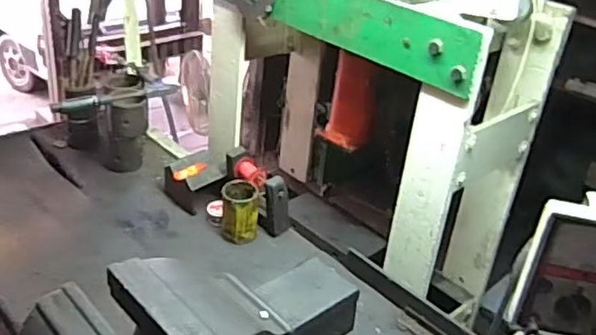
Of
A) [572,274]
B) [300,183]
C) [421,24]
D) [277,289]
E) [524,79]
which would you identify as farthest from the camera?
[300,183]

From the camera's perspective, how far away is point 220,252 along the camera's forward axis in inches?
49.43

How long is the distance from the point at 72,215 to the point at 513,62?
102.4 centimetres

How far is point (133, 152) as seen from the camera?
1.470 m

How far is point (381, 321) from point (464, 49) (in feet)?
1.695

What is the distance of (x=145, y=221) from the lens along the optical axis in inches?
51.37

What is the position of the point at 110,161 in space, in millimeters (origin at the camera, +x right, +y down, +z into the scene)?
(-465, -16, 1464)

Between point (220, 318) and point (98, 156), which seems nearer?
point (220, 318)

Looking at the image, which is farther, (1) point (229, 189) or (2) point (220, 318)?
(1) point (229, 189)

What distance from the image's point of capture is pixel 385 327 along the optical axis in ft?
3.685

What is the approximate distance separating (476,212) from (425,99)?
0.504 m

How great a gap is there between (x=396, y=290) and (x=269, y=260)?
0.275 m

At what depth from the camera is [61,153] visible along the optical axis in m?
1.549

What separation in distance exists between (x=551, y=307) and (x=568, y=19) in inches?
26.88

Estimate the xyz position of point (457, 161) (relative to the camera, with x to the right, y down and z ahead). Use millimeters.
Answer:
(298, -12, 1125)

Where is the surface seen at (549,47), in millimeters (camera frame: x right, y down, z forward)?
(513, -247, 1224)

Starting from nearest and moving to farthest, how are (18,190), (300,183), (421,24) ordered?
(421,24), (18,190), (300,183)

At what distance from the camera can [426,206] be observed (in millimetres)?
1201

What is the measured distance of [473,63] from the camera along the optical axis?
101.8cm

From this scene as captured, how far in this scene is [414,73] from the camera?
3.671 feet

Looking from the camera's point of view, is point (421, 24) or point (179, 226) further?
point (179, 226)

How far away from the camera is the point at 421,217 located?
1.221 metres

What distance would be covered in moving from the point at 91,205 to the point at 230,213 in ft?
1.139
